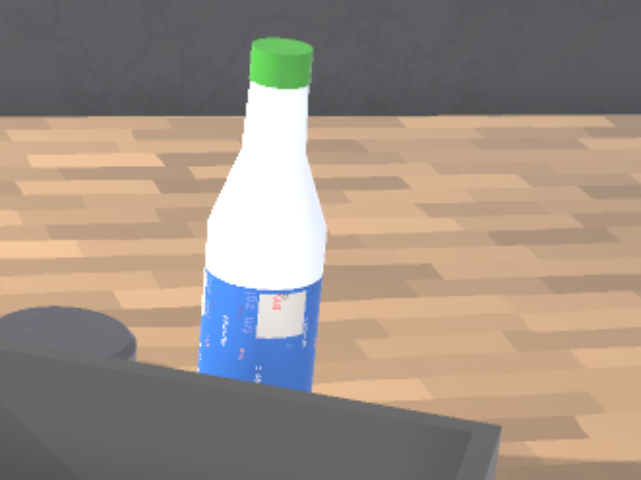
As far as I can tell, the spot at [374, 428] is 933 mm from the camera.
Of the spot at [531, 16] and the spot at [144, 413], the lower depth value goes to the spot at [144, 413].
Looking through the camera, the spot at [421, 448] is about 930 mm away.
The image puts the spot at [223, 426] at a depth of 950 mm.
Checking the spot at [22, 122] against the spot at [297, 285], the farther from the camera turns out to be the spot at [22, 122].
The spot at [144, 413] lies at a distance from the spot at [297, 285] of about 98 mm.
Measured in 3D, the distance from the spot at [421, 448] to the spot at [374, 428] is 24 mm.
